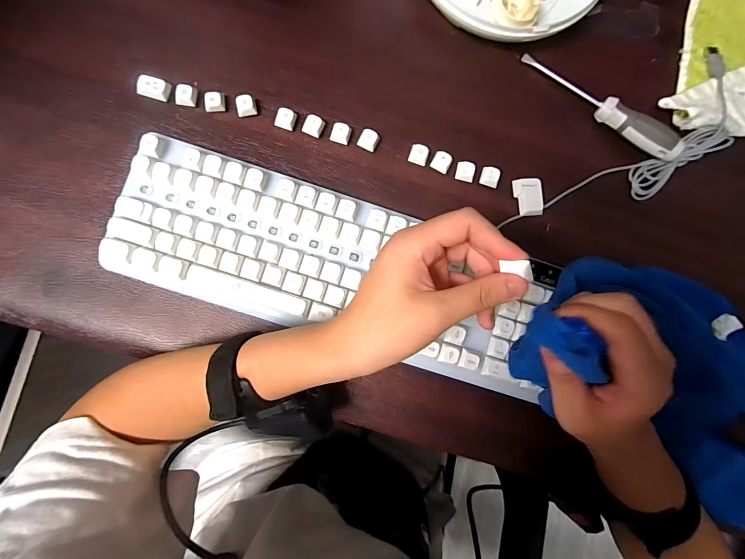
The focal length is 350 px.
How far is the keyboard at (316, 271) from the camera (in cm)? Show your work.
Opposite edges: (118, 198), (523, 332)
True size across the line of sight ≈ 39.0 cm
Size in the image = √((523 − 118)² + (332 − 198)²) = 427 px
Distance = focal length × true size / size in the image = 350 × 39.0 / 427 = 32.0 cm
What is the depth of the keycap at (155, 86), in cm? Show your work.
Opposite edges: (136, 82), (170, 92)
True size across the line of sight ≈ 3.3 cm
Size in the image = √((170 − 136)² + (92 − 82)²) = 35 px
Distance = focal length × true size / size in the image = 350 × 3.3 / 35 = 33.0 cm
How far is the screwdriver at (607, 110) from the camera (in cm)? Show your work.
Opposite edges: (520, 59), (681, 152)
True size across the line of sight ≈ 18.5 cm
Size in the image = √((681 − 520)² + (152 − 59)²) = 186 px
Distance = focal length × true size / size in the image = 350 × 18.5 / 186 = 34.8 cm
